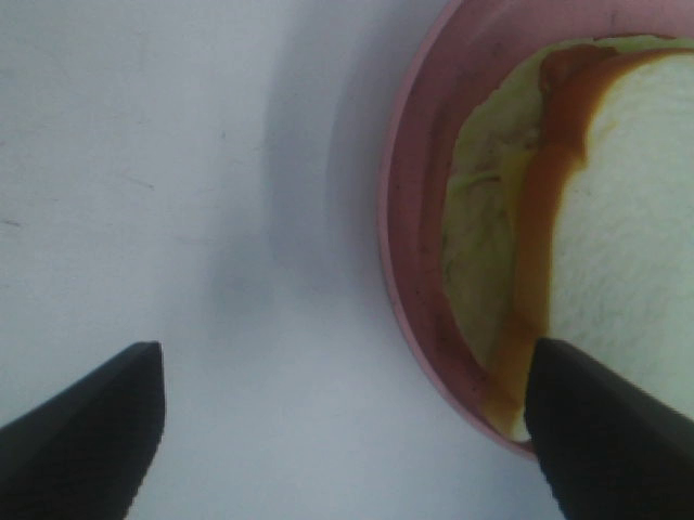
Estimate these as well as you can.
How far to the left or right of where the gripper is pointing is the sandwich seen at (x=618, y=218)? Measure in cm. Close to 8.9 cm right.
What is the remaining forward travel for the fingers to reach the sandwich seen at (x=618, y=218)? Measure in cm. 6.4 cm.
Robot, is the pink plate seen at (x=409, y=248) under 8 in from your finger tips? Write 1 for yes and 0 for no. 1
